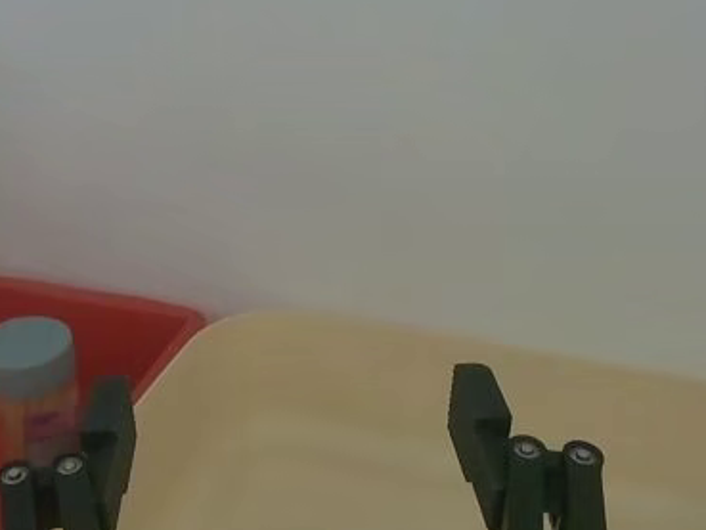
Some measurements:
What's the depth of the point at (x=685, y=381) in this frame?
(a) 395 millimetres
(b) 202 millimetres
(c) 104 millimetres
(a) 395 millimetres
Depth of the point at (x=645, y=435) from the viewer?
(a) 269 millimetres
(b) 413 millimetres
(b) 413 millimetres
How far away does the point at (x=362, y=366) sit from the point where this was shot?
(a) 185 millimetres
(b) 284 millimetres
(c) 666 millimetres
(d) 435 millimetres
(d) 435 millimetres
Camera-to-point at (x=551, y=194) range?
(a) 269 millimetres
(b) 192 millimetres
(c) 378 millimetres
(c) 378 millimetres
